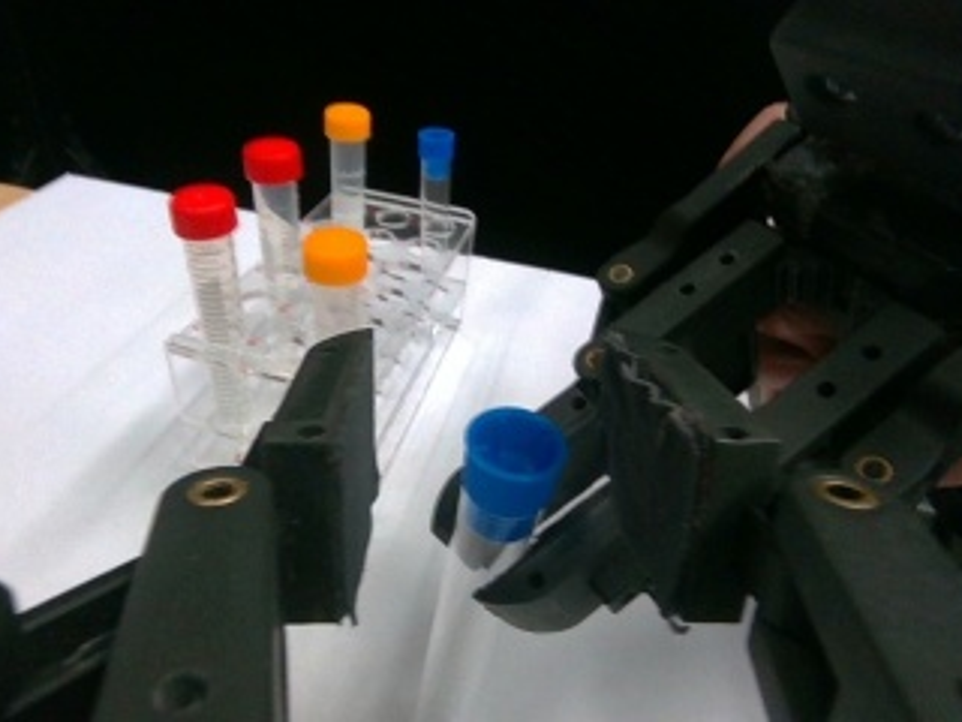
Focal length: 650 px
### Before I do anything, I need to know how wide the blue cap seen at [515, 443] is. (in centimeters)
1.5 cm

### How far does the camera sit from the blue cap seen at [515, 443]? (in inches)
4.4 in

